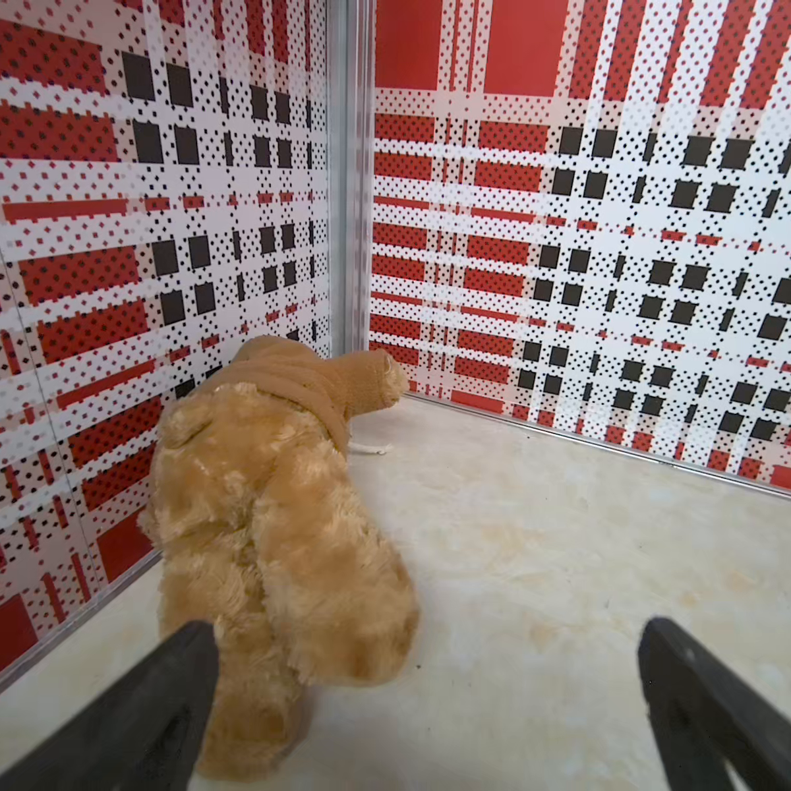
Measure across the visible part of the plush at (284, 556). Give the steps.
Physical size ≈ 12.1 cm
Endpoints: (163, 563), (396, 551)
Apparent size = √((396 - 163)² + (563 - 551)²) = 233 px
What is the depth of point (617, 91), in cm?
39.7
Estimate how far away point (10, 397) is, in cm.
24.6
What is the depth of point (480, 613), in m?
0.285
